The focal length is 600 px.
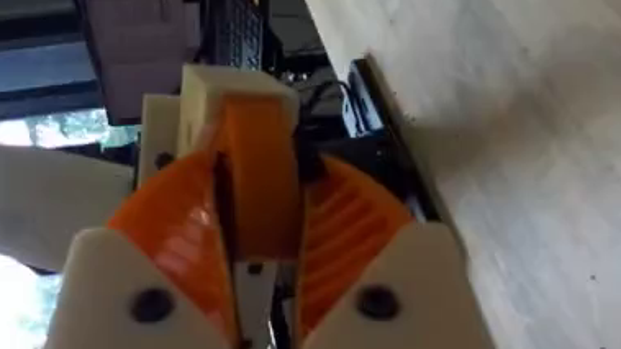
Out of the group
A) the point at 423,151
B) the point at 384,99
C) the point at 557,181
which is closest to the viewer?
the point at 557,181

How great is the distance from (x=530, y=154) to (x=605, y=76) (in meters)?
0.065

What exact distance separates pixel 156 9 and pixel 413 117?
916 mm

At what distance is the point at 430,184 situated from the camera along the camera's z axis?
1.399 ft

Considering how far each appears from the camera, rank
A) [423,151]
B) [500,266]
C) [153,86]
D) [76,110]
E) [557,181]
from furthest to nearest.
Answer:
[76,110] → [153,86] → [423,151] → [500,266] → [557,181]

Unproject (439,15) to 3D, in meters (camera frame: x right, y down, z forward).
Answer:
(0.080, -0.099, 0.378)

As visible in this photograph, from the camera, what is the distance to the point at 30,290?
2872 mm

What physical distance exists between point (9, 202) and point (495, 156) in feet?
0.849

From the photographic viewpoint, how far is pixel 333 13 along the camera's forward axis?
592mm

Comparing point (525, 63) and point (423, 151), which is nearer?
point (525, 63)

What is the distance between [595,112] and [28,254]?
27.1 cm

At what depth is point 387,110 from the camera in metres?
0.483

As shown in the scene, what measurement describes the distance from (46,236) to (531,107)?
249 millimetres

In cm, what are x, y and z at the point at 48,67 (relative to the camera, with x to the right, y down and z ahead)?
(-153.6, -62.4, 337.0)

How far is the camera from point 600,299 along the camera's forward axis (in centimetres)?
27.4

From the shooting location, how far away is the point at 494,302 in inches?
14.36

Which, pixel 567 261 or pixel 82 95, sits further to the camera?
pixel 82 95

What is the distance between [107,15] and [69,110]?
234.1 centimetres

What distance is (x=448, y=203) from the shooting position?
1.328 ft

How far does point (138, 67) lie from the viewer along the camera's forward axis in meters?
1.286

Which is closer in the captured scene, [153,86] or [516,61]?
[516,61]

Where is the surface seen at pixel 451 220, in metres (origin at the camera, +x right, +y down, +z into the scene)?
(0.091, 0.030, 0.403)

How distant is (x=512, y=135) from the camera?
1.054 feet
